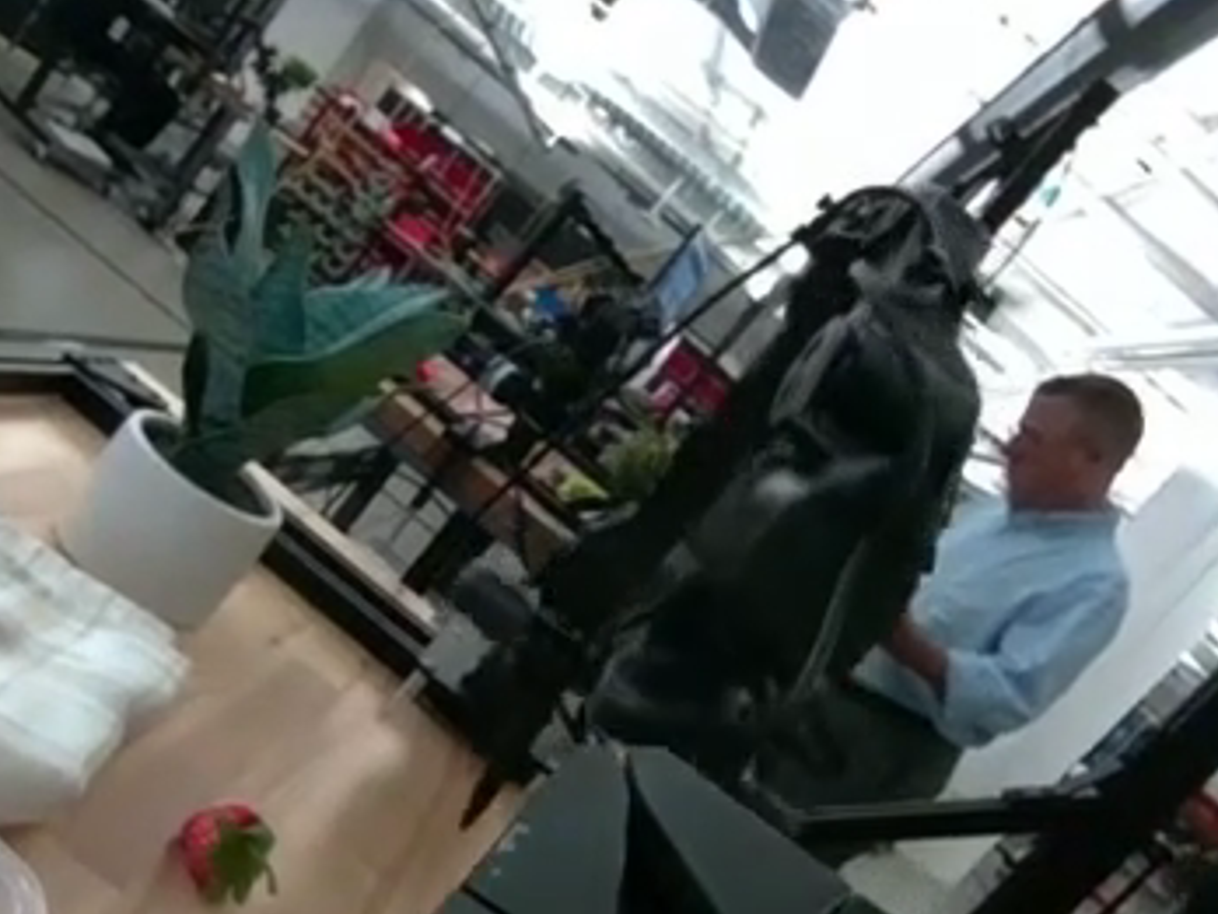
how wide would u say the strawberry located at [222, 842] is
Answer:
About 3.4 cm
